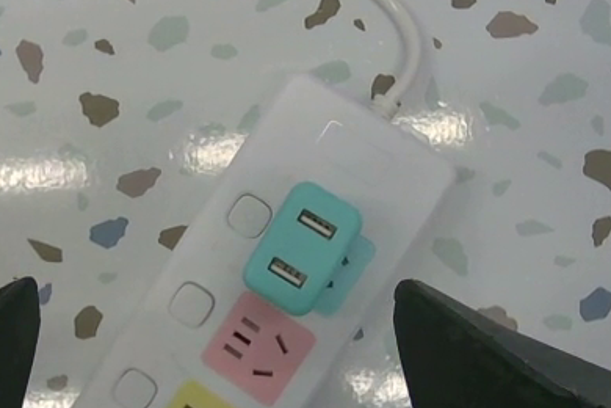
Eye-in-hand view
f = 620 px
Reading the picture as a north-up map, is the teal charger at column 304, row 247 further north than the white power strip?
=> yes
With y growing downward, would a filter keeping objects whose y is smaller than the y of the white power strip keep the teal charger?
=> yes
